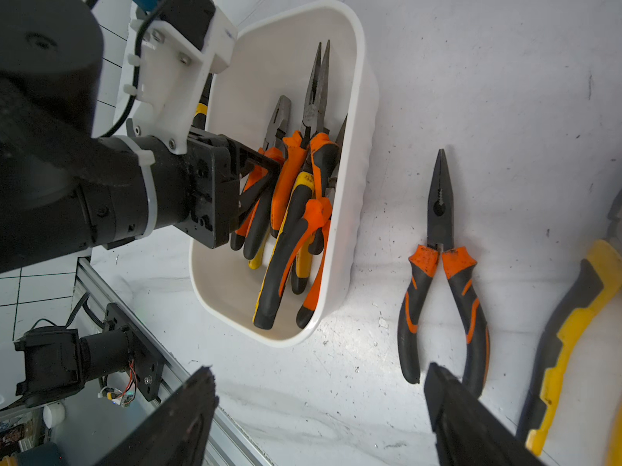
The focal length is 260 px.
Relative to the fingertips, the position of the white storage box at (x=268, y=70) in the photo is higher.
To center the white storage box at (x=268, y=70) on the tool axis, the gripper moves 5.5 cm left and 10.7 cm up.
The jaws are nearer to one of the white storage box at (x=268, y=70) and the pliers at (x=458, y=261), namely the pliers.
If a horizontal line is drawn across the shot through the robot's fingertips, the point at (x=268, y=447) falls below it.
